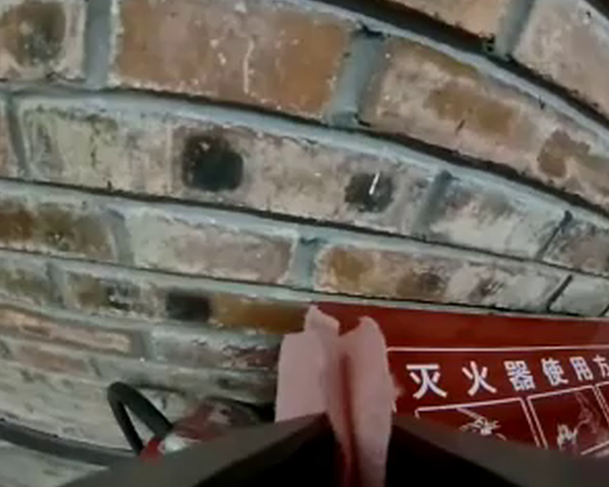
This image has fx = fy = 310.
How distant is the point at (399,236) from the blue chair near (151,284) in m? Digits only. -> not in this picture
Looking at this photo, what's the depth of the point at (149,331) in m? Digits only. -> 0.243
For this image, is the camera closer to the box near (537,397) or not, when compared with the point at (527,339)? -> yes
